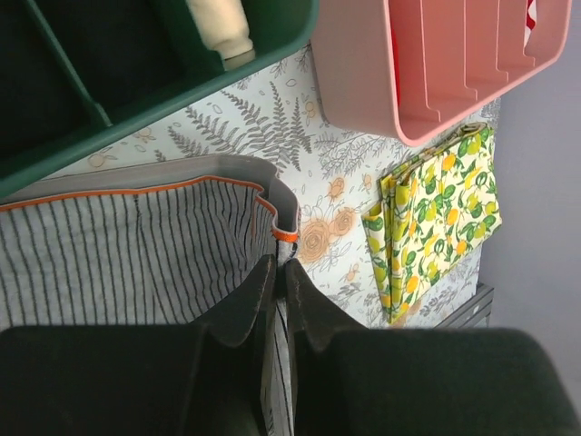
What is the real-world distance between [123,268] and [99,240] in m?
0.02

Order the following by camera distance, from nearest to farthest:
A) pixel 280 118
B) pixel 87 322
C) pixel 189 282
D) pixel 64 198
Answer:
pixel 64 198 → pixel 87 322 → pixel 189 282 → pixel 280 118

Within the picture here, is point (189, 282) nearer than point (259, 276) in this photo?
No

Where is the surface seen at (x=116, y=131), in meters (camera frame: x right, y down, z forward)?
(-0.066, -0.035, 0.139)

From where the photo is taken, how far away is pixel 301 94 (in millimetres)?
292

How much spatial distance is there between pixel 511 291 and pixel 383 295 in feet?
1.15

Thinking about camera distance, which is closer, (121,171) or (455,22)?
(121,171)

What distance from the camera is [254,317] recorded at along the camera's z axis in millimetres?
86

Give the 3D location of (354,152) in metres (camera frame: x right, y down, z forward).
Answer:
(0.069, -0.067, 0.348)

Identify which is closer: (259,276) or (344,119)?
(259,276)

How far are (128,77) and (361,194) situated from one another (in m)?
0.25

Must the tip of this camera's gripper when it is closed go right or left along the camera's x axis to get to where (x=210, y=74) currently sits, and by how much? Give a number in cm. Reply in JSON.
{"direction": "left", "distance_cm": 3.4}

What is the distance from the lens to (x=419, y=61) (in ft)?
0.90

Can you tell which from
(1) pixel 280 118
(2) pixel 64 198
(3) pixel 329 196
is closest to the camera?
(2) pixel 64 198

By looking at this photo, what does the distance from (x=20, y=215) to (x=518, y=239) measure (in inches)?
26.23

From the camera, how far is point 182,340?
0.124ft

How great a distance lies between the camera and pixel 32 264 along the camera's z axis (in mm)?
202

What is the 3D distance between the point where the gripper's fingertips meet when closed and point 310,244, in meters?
0.20

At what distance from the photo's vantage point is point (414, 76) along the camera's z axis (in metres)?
0.28

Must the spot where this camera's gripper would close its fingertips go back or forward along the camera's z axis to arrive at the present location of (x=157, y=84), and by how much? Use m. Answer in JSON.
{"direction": "forward", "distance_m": 0.050}

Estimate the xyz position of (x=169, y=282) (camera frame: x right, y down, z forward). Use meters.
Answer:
(-0.081, 0.043, 0.251)

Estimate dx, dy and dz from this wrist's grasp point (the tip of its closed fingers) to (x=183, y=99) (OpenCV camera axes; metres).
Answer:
(-0.041, -0.070, 0.003)

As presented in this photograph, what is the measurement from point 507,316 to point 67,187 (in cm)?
73.5

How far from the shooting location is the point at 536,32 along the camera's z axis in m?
0.39

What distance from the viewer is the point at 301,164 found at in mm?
311

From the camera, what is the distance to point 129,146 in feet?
0.73

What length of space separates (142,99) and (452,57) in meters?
0.27
